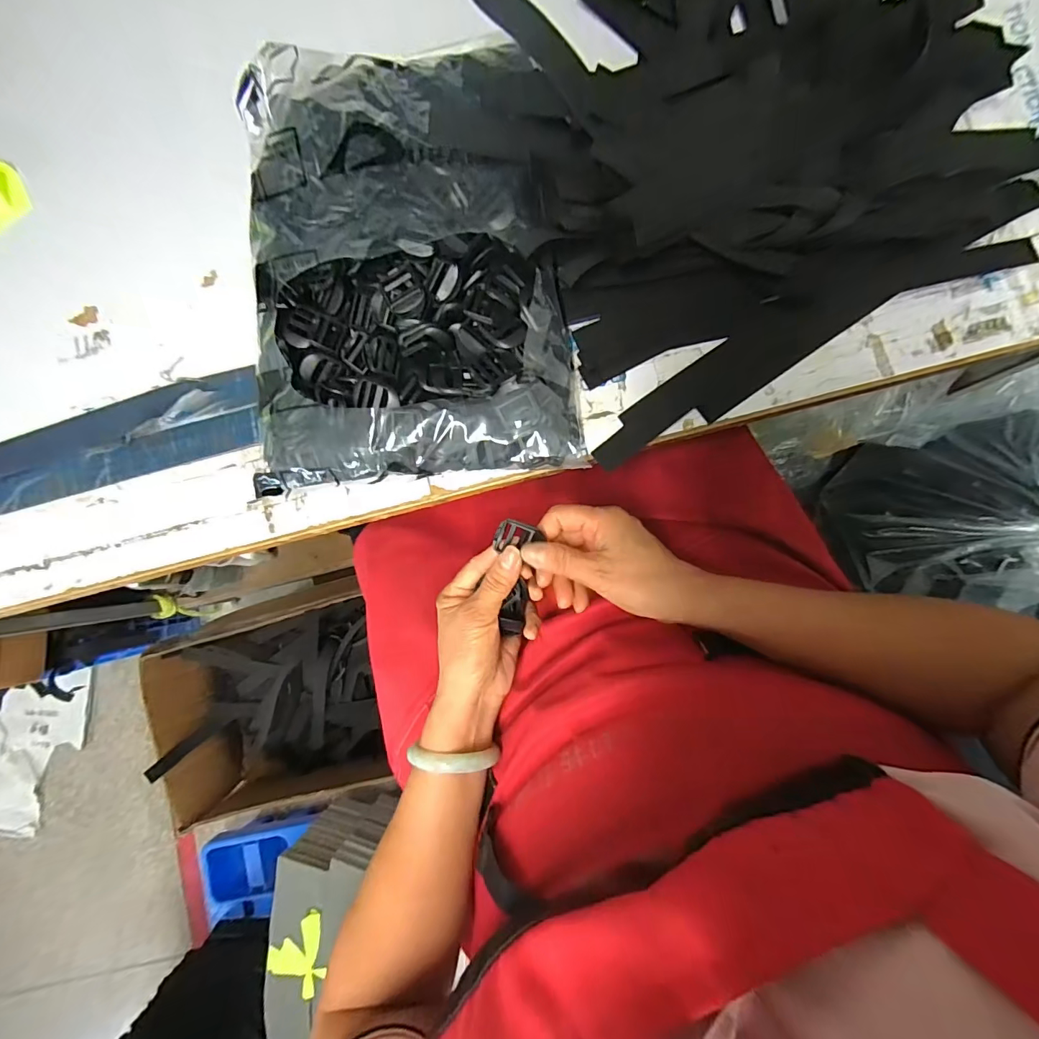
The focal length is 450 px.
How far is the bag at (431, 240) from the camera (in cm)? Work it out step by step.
Endpoints: (414, 56), (414, 475)
Actual size ~ 35.3 cm
Size in pixels = 475 - 56 = 419 px
Depth = focal length * actual size / size in pixels = 450 * 35.3 / 419 = 37.9 cm
